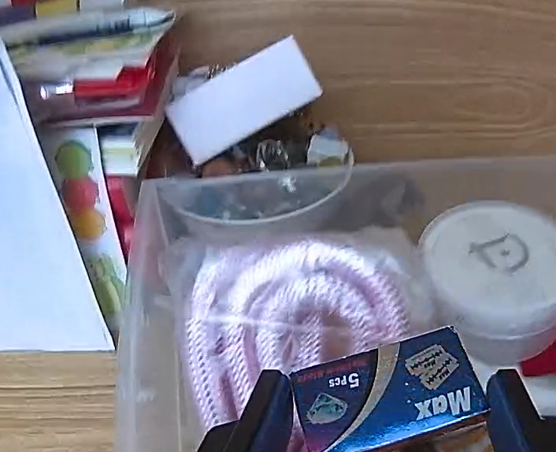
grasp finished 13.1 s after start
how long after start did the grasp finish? The grasp finished 13.1 s after start.
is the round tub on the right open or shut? It's shut, with its lid on.
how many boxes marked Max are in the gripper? There is one box marked Max in the gripper.
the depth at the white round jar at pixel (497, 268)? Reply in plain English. Roughly 162 mm.
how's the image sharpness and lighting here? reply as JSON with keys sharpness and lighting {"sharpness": "slightly soft", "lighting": "adequate"}
